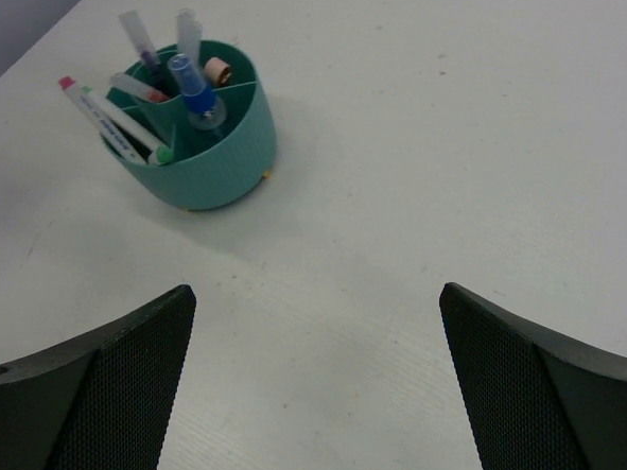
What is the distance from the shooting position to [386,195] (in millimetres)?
397

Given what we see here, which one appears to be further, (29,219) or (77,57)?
(77,57)

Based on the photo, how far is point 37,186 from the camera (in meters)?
0.481

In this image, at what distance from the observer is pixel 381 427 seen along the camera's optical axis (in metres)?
0.308

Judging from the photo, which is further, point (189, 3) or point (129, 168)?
point (189, 3)

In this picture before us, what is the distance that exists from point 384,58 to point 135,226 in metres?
0.333

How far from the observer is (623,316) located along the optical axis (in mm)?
313

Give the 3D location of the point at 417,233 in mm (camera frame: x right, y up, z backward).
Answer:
(93, 1, -374)

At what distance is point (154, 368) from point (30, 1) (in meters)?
0.739

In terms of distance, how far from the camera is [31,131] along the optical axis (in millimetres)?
526

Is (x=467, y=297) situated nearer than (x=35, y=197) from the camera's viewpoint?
Yes

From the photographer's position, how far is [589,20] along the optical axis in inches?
17.90

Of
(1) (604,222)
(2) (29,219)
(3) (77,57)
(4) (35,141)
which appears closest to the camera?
(1) (604,222)

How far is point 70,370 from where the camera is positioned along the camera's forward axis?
0.078 m

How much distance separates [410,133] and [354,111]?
0.066 metres

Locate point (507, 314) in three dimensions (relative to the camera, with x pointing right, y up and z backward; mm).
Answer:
(52, -21, -110)

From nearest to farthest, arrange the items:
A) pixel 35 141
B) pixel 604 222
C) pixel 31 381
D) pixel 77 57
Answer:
pixel 31 381 → pixel 604 222 → pixel 35 141 → pixel 77 57

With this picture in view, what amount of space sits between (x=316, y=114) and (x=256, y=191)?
0.113m

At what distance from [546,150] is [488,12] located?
20.7 cm

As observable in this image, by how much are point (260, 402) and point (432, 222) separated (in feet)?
0.700

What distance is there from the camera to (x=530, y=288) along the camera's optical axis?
33.5 cm

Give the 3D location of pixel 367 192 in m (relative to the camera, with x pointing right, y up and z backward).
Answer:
(0.052, 0.041, -0.402)

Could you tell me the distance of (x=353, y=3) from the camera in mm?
533
